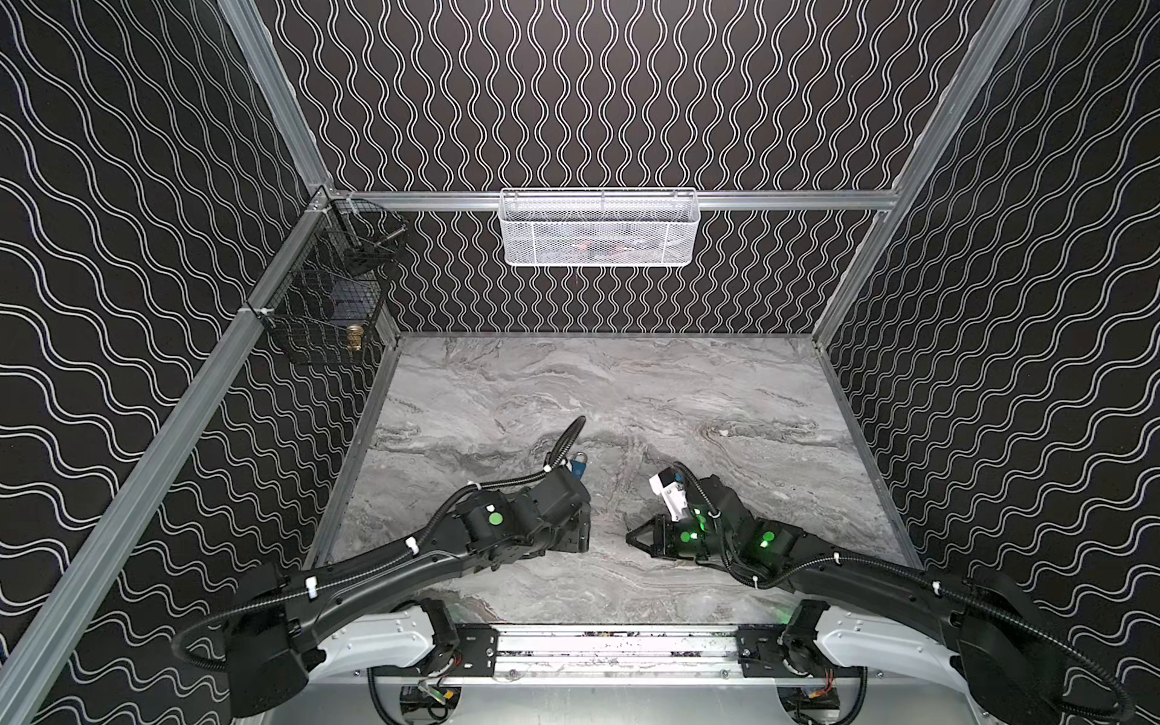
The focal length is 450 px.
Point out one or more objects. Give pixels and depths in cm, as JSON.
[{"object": "brass padlock in basket", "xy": [354, 331], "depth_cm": 82.3}, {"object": "aluminium back horizontal rail", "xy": [881, 198], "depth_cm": 93.6}]
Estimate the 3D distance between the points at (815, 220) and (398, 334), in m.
1.08
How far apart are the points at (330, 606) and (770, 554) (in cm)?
51.4
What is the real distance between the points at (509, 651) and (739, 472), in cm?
57.2
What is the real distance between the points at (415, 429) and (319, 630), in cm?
64.7
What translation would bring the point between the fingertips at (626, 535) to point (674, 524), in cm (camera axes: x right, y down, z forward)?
7.0, -4.1, -7.0
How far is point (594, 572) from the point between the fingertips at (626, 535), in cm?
12.0
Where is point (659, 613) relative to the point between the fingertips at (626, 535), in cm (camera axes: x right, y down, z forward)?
6.0, 14.2, 1.2
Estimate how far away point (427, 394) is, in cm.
110.8
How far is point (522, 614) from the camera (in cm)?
80.1
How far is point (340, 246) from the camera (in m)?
0.96
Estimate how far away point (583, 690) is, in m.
0.72
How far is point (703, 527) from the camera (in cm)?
66.2
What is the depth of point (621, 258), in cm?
91.8
